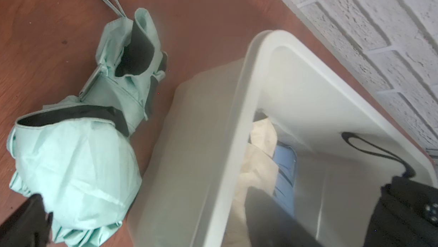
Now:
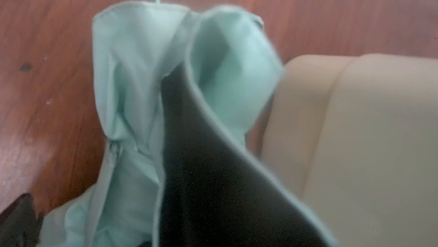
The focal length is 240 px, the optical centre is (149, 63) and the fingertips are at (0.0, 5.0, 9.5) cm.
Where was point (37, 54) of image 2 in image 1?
[71, 39]
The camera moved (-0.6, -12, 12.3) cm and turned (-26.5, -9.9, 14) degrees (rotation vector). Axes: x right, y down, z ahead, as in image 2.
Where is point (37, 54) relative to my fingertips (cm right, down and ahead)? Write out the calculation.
Same point in image 1: (71, 39)
Lens distortion: small
Corrected for the turn = (71, 39) rotated by (26.5, 9.9, -14) degrees = (89, -65)
Shift in y = -65 - 54 = -119 px
Pixels from centre = -65 - 63 = -128 px
Depth = (focal length × move down - pixels from centre × move ahead) / shift = (240 × (-12) - (-128) × 12.3) / (-119) = (-2880 - (-1574.4)) / (-119) = -1305.6 / (-119) = 11.0 cm
Right of the camera = (x - centre x) × depth / focal length = (37 - 149) × 11.0 / 240 = -5.1 cm
Down from the camera = (y - centre y) × depth / focal length = (54 - 63) × 11.0 / 240 = -0.4 cm
From the fingertips = (right, down, depth) - fingertips = (-5.1, -0.4, 11.0) - (0.0, 5.0, 9.5) = (-5.1, -5.4, 1.5) cm
Would the fingertips close on that exact spot? no
